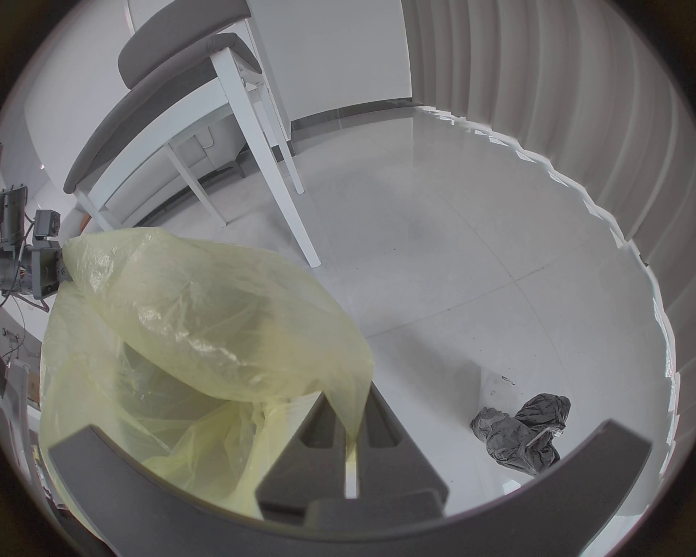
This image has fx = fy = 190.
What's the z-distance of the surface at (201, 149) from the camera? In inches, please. 27.0 in
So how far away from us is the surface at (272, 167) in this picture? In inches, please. 9.6 in
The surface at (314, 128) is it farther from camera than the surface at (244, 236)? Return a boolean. true
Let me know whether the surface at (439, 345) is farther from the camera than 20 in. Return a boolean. false
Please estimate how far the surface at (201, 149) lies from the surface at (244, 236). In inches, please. 25.9 in
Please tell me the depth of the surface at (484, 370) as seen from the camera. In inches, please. 9.9 in
